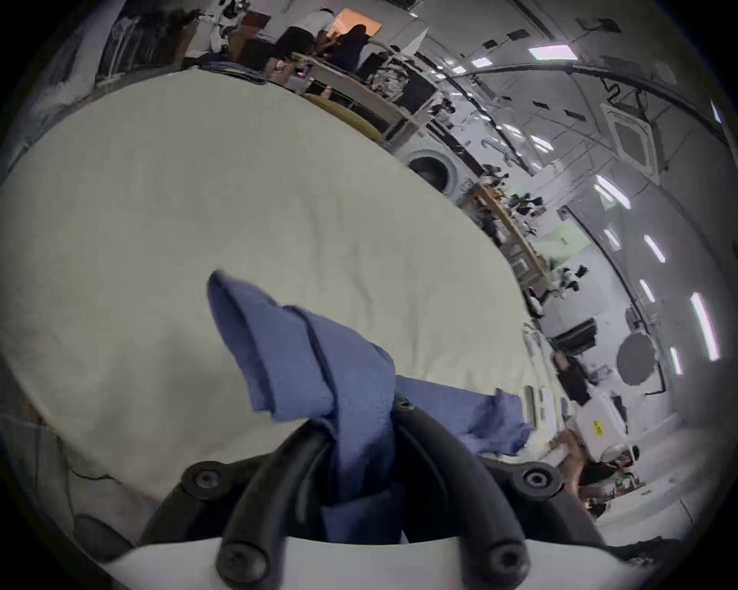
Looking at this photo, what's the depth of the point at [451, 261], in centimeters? 60.8 centimeters.
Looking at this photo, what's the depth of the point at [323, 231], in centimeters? 32.8 centimeters.
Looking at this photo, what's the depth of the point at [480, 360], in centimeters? 46.1 centimeters.
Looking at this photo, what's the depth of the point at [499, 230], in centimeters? 405.0 centimeters.
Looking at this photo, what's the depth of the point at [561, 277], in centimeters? 303.9 centimeters.
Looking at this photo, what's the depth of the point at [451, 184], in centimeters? 143.3 centimeters.
